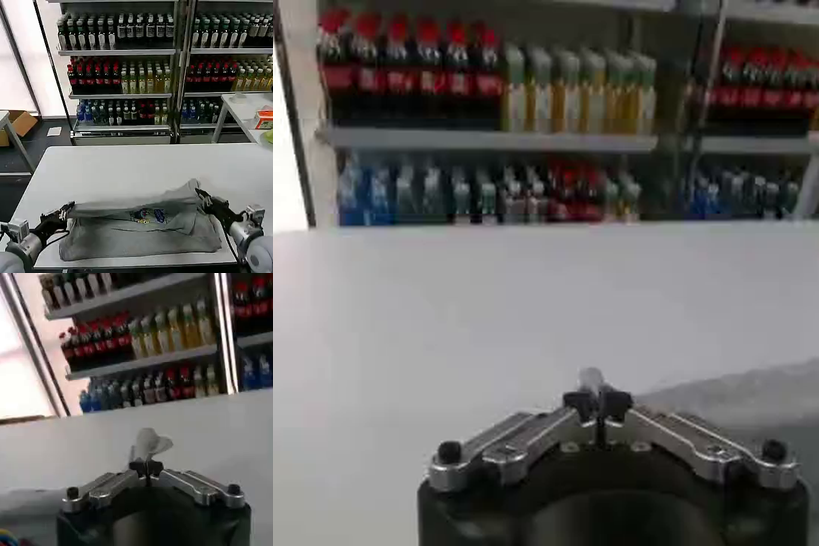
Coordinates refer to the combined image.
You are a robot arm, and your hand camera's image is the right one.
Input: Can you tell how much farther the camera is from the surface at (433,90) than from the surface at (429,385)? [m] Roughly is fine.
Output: around 0.9 meters
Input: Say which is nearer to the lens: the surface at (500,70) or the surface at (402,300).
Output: the surface at (402,300)
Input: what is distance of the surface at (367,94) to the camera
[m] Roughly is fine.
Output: around 1.2 meters
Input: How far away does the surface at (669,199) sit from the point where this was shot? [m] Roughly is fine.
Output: around 1.4 meters
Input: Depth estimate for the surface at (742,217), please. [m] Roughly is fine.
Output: around 1.6 meters
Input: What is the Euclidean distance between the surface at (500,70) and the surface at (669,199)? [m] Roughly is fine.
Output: around 0.6 meters
